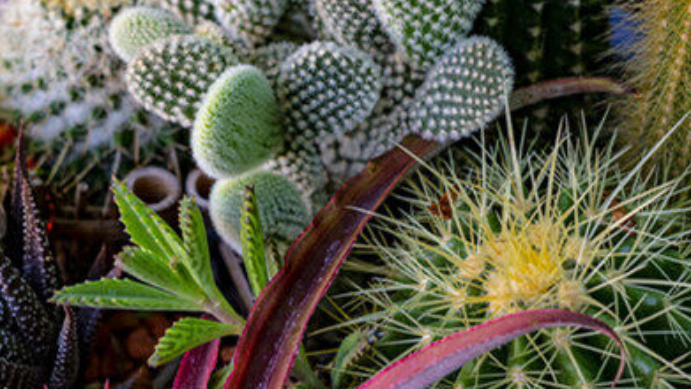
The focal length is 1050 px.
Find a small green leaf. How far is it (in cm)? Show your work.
Location: (122, 296)
Edge pixels: (57, 292), (197, 303)
Apparent size = sqrt((197 - 57)**2 + (303 - 292)**2) = 140 px
Actual size ~ 2.5 cm
Depth = focal length * actual size / apparent size = 1050 * 2.5 / 140 = 18.8 cm
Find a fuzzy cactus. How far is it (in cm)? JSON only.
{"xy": [69, 59], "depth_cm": 26.0}
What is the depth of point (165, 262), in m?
0.19
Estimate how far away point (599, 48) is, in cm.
25.0
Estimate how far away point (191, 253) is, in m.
0.20
